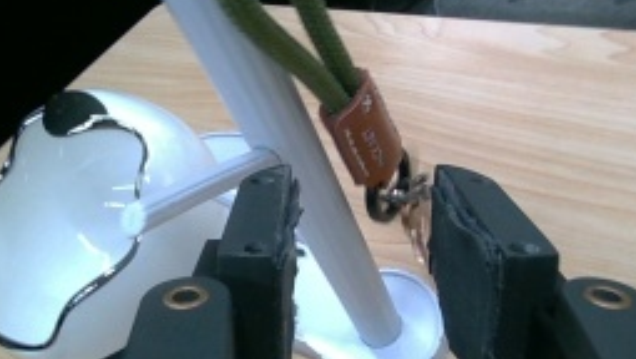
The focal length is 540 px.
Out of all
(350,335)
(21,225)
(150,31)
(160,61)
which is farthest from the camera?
(150,31)

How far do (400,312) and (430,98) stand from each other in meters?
0.157

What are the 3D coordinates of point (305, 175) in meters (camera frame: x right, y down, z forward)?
(-0.004, -0.001, 0.160)

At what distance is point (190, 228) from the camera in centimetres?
23.3

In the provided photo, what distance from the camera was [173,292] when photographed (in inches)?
2.73

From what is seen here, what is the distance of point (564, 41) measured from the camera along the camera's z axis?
0.340m

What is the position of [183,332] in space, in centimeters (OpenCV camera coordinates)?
(-1.5, 1.8, 6.2)

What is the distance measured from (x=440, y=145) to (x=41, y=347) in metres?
0.227

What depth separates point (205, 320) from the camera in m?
0.064

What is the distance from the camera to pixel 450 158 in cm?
31.0

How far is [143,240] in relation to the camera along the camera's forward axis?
21.5 centimetres

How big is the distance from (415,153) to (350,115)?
178 millimetres

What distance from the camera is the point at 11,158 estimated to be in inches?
11.28

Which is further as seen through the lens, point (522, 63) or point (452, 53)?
point (452, 53)

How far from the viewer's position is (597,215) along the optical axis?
0.256m

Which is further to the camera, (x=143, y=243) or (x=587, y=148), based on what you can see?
(x=587, y=148)

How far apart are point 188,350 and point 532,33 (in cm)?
35.3

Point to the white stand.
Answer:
(258, 100)

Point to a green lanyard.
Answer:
(273,1)
